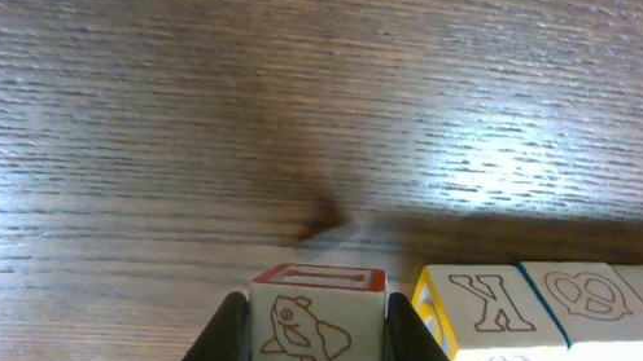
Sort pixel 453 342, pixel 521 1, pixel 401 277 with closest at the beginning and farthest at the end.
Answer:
pixel 521 1 → pixel 453 342 → pixel 401 277

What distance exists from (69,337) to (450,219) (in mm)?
124

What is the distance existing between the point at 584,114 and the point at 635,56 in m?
0.017

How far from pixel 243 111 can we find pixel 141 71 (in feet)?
0.076

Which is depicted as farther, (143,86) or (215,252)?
(215,252)

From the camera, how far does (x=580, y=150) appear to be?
11.1 cm

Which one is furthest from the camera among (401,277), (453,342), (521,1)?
(401,277)

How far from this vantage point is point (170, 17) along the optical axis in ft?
0.271

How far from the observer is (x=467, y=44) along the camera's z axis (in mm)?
92

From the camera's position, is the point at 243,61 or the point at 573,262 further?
the point at 573,262

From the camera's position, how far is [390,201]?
0.115m

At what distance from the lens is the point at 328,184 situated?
0.361 ft

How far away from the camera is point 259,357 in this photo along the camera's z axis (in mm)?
88

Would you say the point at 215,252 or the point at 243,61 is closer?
the point at 243,61

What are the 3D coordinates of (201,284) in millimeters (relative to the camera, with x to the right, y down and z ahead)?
(-36, 31, 126)

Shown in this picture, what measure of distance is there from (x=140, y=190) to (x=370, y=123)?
6.0 cm

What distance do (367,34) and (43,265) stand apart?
0.353 feet

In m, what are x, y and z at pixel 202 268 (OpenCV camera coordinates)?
(-0.035, 0.026, 0.123)

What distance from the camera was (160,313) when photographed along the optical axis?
0.132m

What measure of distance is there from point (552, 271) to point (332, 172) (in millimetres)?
76

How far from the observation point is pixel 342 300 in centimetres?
8.7

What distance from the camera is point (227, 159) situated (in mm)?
103

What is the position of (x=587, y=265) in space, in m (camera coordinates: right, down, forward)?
(0.083, 0.027, 0.133)
